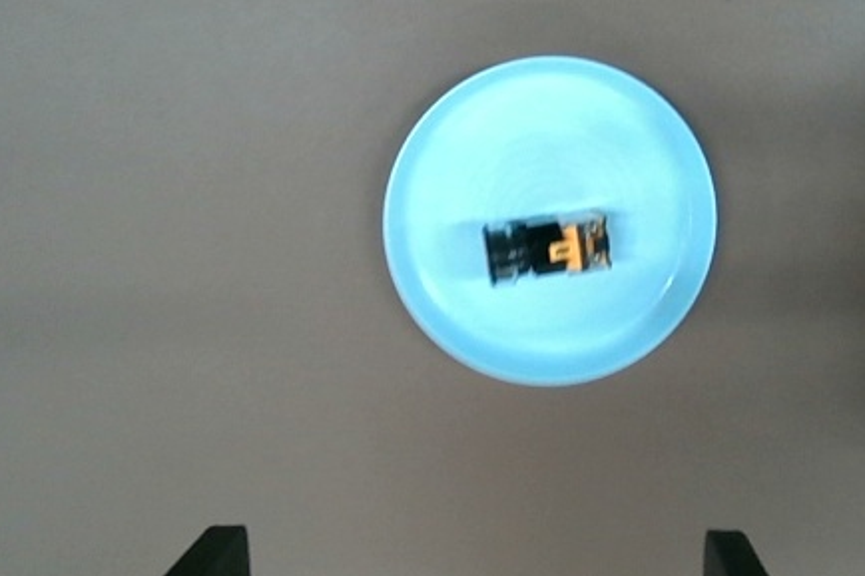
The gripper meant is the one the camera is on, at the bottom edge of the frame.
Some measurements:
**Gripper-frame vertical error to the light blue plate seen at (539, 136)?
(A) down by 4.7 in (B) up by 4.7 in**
(B) up by 4.7 in

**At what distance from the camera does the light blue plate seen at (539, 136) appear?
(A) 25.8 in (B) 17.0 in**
(B) 17.0 in

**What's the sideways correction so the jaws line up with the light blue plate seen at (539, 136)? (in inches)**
right by 0.7 in

